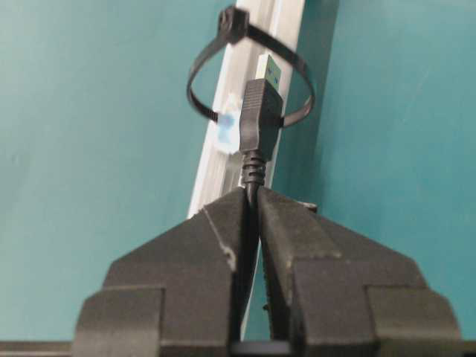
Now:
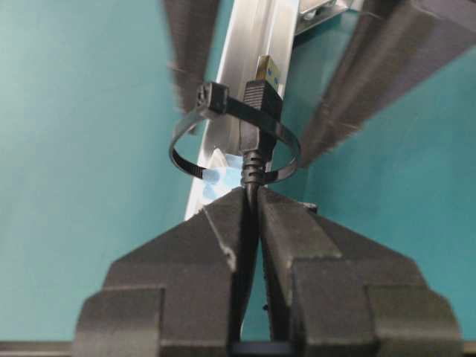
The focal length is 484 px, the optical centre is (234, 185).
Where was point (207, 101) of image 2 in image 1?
[228, 24]
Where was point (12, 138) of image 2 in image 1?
[29, 90]
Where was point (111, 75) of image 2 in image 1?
[125, 29]
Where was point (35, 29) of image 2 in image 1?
out of view
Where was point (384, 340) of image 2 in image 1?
on the gripper
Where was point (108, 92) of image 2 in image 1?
[123, 46]
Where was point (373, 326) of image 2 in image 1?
on the gripper
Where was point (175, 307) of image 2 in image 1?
on the gripper
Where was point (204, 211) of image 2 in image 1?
on the gripper
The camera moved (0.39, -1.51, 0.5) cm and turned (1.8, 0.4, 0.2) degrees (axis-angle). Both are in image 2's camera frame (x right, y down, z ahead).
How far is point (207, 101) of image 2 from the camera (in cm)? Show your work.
Same point in image 1: (228, 24)
Lens distortion: small
Corrected for the turn = (228, 24) rotated by (-1.8, -0.4, -0.2) degrees = (224, 41)
Parallax in y = 41 - 101 = -60 px
Pixels from centre = 41 - 185 = -144 px
Depth = (focal length × move down - pixels from centre × move ahead) / parallax = (484 × (-1.51) - (-144) × 0.5) / (-60) = (-730.84 - (-72)) / (-60) = -658.84 / (-60) = 11.0 cm
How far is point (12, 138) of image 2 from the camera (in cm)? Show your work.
Same point in image 1: (29, 90)
Lens distortion: small
Corrected for the turn = (29, 90) rotated by (-1.8, -0.4, -0.2) degrees = (26, 106)
Parallax in y = 106 - 138 = -32 px
Pixels from centre = 106 - 185 = -79 px
Depth = (focal length × move down - pixels from centre × move ahead) / parallax = (484 × (-1.51) - (-79) × 0.5) / (-32) = (-730.84 - (-39.5)) / (-32) = -691.34 / (-32) = 21.6 cm
